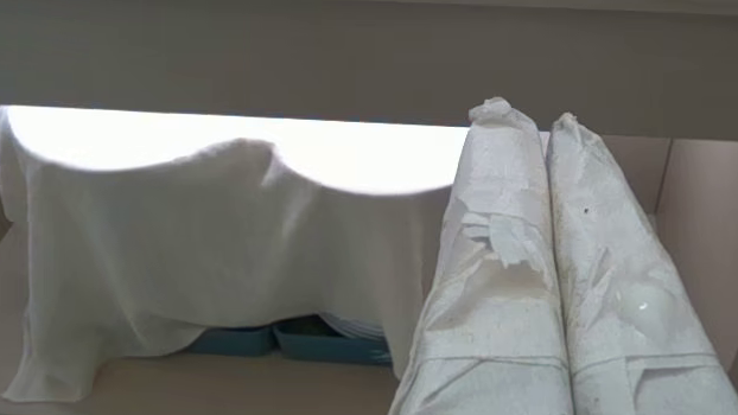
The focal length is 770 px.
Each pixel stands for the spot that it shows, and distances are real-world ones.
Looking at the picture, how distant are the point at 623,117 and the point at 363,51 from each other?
0.533 ft

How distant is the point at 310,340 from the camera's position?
2.703 feet

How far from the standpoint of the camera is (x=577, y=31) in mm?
420

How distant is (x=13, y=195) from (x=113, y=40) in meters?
0.410

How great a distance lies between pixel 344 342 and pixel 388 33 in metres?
0.442

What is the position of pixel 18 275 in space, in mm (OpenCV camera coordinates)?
(-405, 79, 968)

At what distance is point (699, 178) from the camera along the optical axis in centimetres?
73.9

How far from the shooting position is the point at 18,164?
79.0 centimetres

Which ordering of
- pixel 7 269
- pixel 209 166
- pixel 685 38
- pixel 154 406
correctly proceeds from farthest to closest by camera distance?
pixel 7 269, pixel 154 406, pixel 209 166, pixel 685 38

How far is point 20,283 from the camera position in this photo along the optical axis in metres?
0.958

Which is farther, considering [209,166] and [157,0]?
[209,166]

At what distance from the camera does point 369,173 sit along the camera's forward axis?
2.202 ft

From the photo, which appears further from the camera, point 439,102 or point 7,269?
point 7,269

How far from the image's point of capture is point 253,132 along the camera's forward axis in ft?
2.321

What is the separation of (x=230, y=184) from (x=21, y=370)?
0.333 metres

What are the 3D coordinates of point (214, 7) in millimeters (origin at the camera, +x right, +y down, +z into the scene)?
(-86, -115, 454)

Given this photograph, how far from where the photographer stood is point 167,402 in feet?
2.704

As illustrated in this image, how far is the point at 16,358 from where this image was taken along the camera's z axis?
88.5 cm

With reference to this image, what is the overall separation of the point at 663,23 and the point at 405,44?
14.7 cm

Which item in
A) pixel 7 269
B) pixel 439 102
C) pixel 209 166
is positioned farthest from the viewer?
pixel 7 269

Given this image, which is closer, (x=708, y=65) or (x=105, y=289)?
(x=708, y=65)

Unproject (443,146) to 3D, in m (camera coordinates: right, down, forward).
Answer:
(0.067, -0.055, 0.681)

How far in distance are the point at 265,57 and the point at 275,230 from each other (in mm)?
268
